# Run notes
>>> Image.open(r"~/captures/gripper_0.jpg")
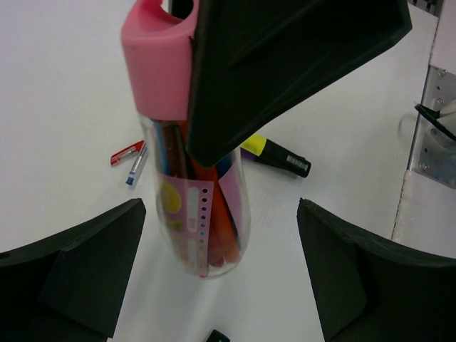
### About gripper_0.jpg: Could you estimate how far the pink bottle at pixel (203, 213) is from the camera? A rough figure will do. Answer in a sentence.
The camera's distance to the pink bottle at pixel (203, 213) comes out to 5 inches.

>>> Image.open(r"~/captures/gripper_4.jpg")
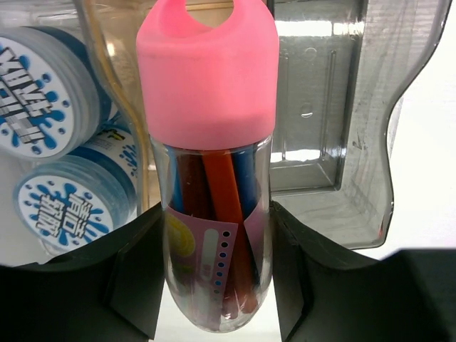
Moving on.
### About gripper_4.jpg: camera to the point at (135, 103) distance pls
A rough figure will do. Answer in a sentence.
The distance from the camera to the point at (135, 103) is 6 inches.

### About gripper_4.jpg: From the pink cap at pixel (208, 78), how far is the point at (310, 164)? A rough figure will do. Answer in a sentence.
Measured in 3D, the distance from the pink cap at pixel (208, 78) to the point at (310, 164) is 6 inches.

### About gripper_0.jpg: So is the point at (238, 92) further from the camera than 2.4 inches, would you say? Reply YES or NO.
YES

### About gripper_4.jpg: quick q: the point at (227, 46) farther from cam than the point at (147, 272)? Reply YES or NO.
NO

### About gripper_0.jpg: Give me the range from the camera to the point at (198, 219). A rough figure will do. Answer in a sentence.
The range from the camera to the point at (198, 219) is 5 inches.

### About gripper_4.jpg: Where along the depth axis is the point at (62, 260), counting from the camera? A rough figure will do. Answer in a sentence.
The picture puts the point at (62, 260) at a depth of 3 inches.

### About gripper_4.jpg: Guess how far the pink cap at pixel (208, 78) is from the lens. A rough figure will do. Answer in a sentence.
The pink cap at pixel (208, 78) appears at a camera distance of 3 inches.

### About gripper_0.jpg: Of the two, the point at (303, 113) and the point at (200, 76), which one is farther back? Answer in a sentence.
Of the point at (303, 113) and the point at (200, 76), the more remote from the camera is the point at (303, 113).

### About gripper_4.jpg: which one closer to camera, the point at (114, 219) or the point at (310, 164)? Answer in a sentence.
Between the point at (114, 219) and the point at (310, 164), the lens is nearest to the point at (114, 219).

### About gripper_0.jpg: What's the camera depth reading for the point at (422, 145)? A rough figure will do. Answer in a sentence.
The point at (422, 145) sits 17 inches from the camera.

